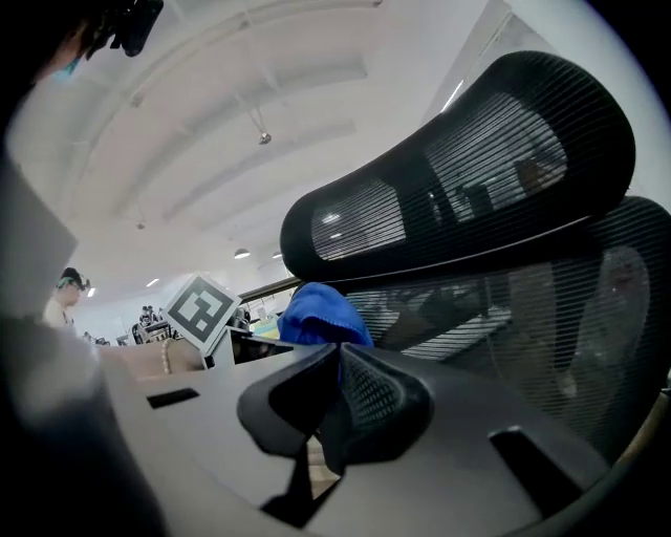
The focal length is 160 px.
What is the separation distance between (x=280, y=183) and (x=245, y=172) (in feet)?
3.11

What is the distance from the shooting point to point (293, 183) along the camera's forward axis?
3.92 metres

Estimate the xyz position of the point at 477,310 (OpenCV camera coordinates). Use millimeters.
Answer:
(120, 38, 111)

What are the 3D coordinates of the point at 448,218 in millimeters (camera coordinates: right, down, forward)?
(94, -42, 120)

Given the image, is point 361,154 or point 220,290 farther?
point 361,154

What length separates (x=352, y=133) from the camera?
2963mm

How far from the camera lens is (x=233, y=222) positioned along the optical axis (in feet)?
14.35

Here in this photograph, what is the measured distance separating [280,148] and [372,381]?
395.5 cm

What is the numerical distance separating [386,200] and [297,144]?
3.82 m

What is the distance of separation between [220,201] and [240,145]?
1774 mm

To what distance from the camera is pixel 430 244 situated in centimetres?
13.4

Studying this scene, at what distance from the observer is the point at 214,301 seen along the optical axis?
0.468 ft

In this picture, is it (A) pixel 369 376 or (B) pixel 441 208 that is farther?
(B) pixel 441 208

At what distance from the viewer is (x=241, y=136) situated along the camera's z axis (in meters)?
2.18

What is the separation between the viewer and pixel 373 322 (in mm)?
189

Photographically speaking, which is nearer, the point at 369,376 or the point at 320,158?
the point at 369,376

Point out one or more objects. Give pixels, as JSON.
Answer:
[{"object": "cloth", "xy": [321, 312]}, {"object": "mesh", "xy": [544, 314]}]

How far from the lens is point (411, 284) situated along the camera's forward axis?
0.16 metres
